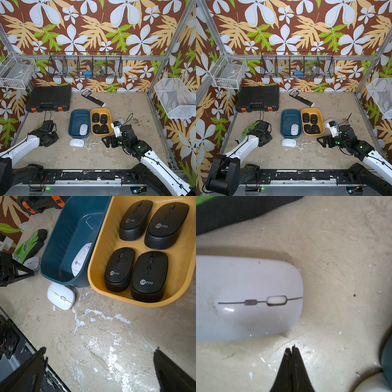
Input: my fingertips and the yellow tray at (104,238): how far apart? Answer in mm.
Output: 213 millimeters
